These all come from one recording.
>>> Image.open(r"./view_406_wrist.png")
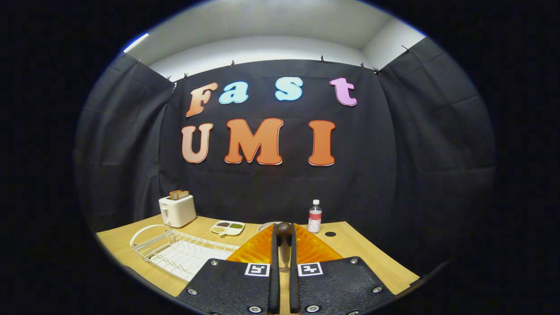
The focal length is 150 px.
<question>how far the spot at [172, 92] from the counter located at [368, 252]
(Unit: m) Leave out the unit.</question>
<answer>1.782</answer>
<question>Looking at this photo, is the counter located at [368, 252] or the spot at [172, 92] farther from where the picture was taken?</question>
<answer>spot at [172, 92]</answer>
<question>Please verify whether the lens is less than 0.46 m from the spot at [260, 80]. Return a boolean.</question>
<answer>false</answer>
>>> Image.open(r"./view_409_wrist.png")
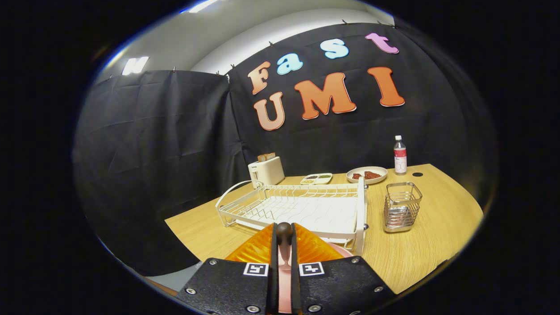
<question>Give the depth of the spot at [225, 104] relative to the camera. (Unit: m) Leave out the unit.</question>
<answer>1.185</answer>
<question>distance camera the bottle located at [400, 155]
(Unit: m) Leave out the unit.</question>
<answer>0.457</answer>
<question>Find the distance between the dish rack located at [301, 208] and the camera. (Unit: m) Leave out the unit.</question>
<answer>0.405</answer>
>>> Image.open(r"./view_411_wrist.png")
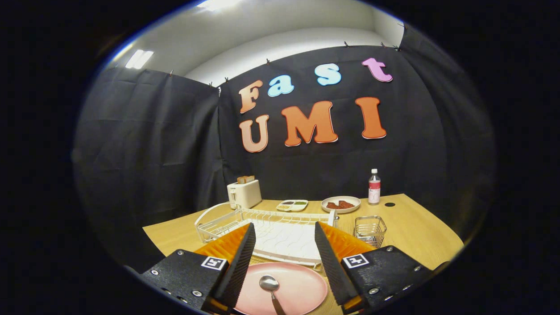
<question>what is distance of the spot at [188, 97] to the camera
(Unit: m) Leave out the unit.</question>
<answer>1.003</answer>
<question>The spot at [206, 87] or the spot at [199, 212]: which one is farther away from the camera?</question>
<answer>spot at [206, 87]</answer>
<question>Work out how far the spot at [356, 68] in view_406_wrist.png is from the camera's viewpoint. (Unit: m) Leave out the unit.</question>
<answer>0.862</answer>
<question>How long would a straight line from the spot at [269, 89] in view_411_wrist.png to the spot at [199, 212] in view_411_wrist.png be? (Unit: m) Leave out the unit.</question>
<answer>1.081</answer>
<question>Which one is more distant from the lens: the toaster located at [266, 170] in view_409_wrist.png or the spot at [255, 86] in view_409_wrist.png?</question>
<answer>spot at [255, 86] in view_409_wrist.png</answer>
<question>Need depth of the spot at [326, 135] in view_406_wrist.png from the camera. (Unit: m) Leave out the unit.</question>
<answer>0.801</answer>
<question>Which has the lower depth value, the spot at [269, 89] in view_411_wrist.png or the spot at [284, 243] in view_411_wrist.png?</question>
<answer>spot at [284, 243] in view_411_wrist.png</answer>
